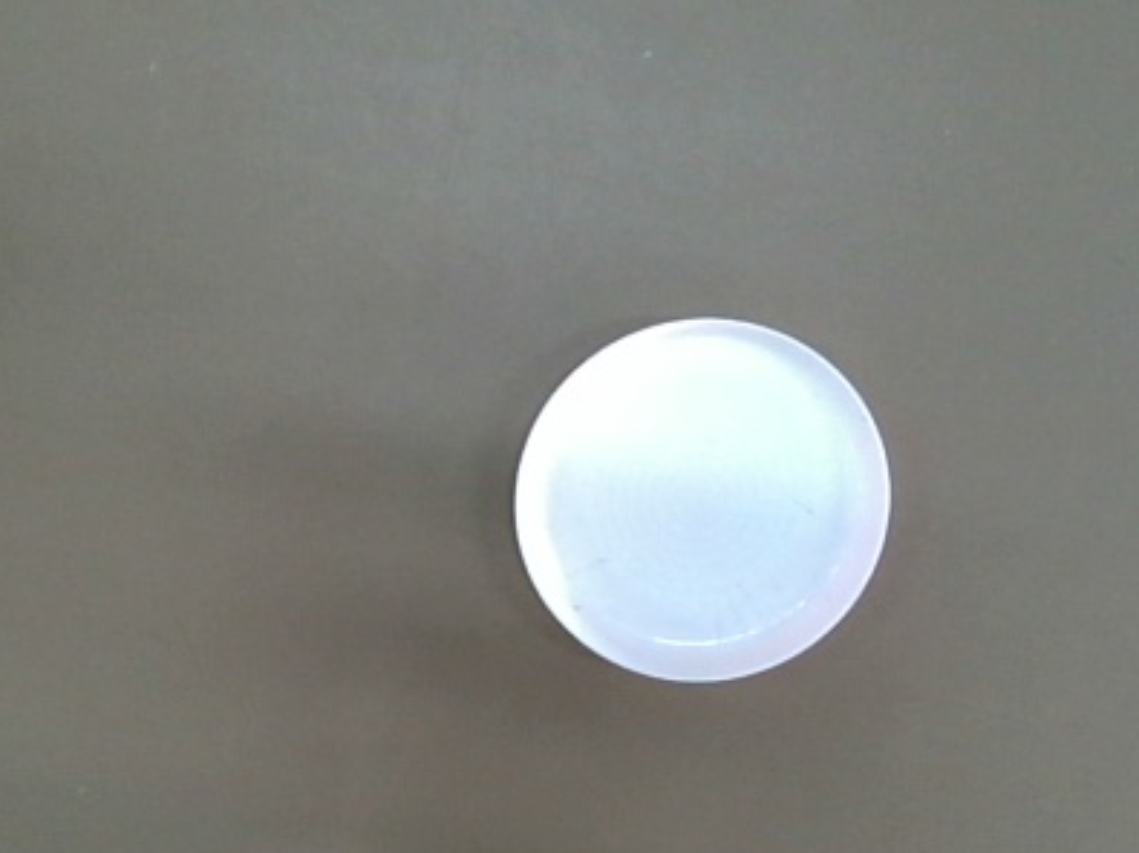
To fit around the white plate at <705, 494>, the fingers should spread 18.6 cm.
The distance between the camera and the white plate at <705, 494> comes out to 57.3 cm.
